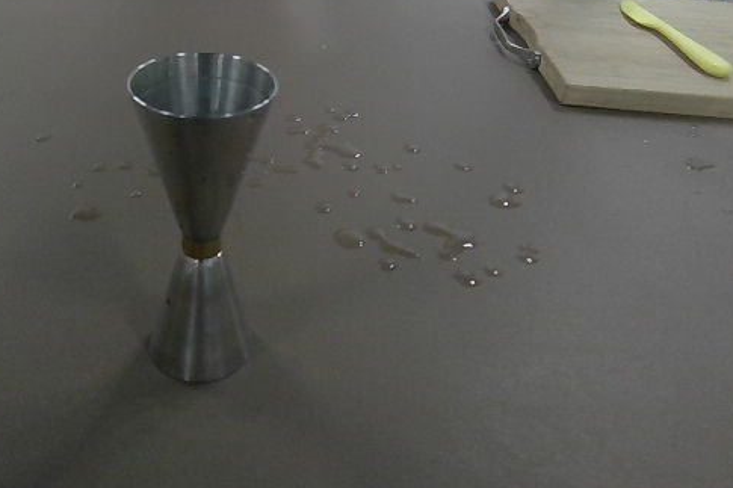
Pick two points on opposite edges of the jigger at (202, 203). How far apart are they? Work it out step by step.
Real size ≈ 12.4 cm
Opposite edges: (202, 53), (202, 381)
Apparent size = 381 − 53 = 328 px
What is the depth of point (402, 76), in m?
0.53
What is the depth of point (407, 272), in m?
0.33
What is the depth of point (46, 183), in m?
0.37
